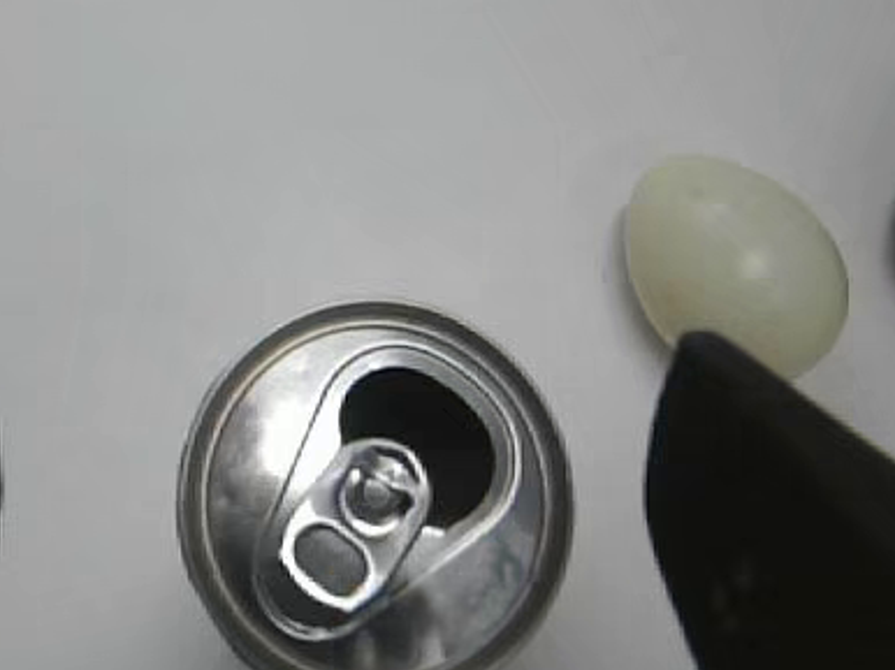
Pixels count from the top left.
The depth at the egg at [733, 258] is 23.1 cm.
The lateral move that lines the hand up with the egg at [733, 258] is 8.4 cm to the right.
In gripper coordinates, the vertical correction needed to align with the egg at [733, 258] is 3.3 cm down.
